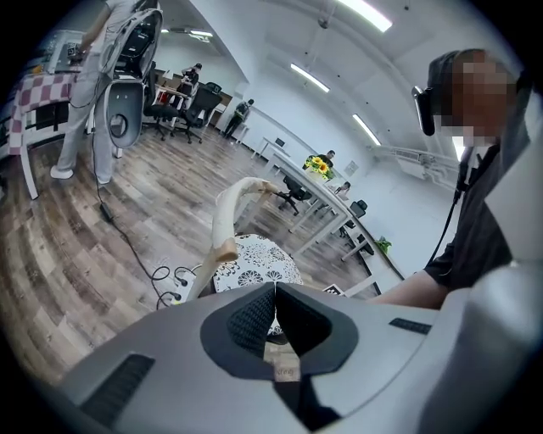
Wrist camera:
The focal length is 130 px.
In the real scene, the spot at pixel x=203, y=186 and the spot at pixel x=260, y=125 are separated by 424cm, point to point.
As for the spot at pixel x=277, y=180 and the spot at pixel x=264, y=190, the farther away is the spot at pixel x=277, y=180.
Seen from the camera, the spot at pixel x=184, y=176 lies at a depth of 124cm.
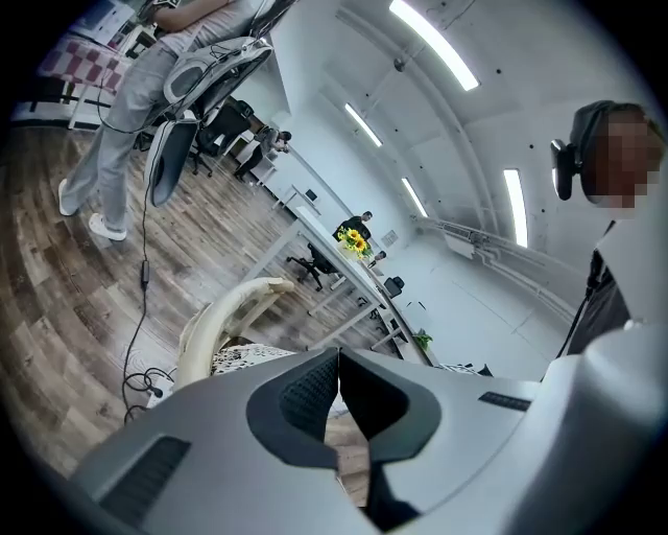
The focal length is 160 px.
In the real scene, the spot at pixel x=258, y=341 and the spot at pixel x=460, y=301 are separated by 384cm, point to point.
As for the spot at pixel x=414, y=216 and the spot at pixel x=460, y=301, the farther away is the spot at pixel x=414, y=216.
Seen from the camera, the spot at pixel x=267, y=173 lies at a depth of 388cm.
